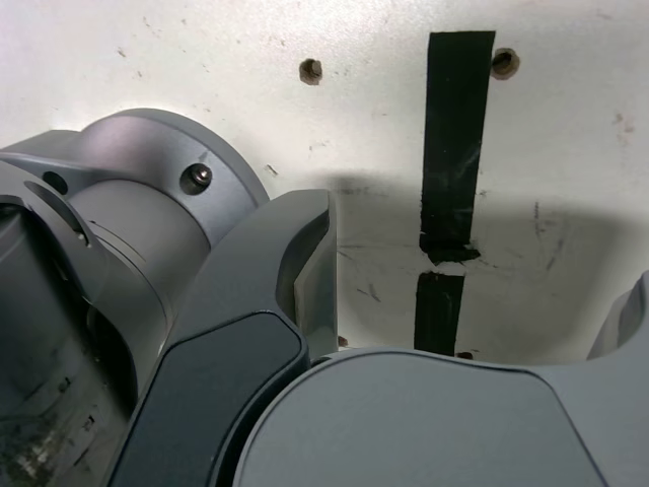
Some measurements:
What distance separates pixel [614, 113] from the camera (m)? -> 0.119
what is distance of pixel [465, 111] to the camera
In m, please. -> 0.130
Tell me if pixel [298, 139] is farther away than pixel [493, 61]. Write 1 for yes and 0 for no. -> 1
